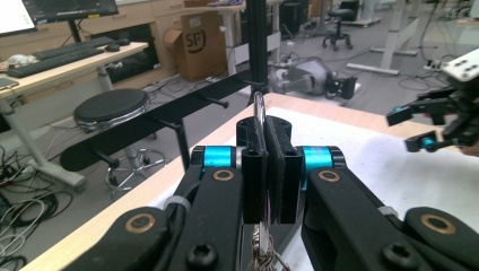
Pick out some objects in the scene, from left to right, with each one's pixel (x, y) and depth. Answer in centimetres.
black keyboard: [50, 63]; 117.8 cm
wooden desk: [53, 76]; 107.0 cm
wooden desk: [67, 250]; 35.8 cm
black keyboard: [98, 42]; 150.8 cm
black round stool: [103, 111]; 100.0 cm
black computer mouse: [112, 47]; 134.6 cm
brown cardboard box: [199, 47]; 249.3 cm
wooden desk: [235, 54]; 221.2 cm

